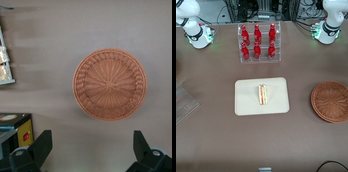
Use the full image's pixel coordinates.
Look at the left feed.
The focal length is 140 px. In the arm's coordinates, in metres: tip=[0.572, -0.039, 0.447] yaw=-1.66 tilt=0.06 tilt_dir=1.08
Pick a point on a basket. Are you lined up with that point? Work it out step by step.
Basket: pixel (109, 83)
Spot straight below the gripper: (106, 85)
Error right in the image ≈ 0.014 m
Error up in the image ≈ 0.007 m
Image right, in the arm's axes = (cos(yaw), sin(yaw)) = (cos(-1.66), sin(-1.66)) = (-0.089, -0.996)
Image up, in the arm's axes = (-sin(yaw), cos(yaw)) = (0.996, -0.089)
Move = error right × image right + error up × image up = 0.014 × (-0.089, -0.996) + 0.007 × (0.996, -0.089) = (0.006, -0.015) m
New position = tip + move = (0.572, -0.039) + (0.006, -0.015) = (0.578, -0.054) m
Distance to move = √(0.006² + (-0.015)²) = 0.016 m
Lined up (within 0.02 m)? 0.016 < 0.02, so yes
